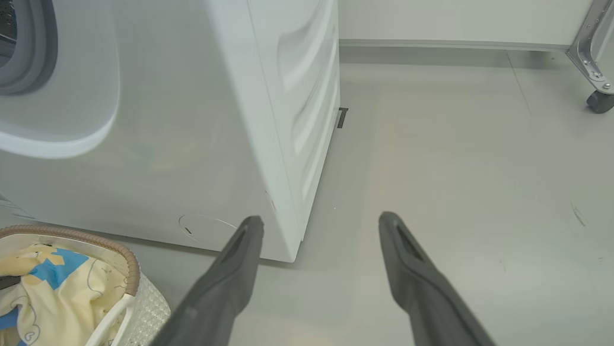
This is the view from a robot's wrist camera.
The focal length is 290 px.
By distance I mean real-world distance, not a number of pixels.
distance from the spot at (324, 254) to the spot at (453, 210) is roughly 23 cm
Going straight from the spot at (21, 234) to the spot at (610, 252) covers 85 cm.
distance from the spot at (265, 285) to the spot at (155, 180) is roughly 22 cm
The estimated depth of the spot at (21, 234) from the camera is 40 cm.
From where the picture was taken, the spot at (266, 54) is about 25 cm away.
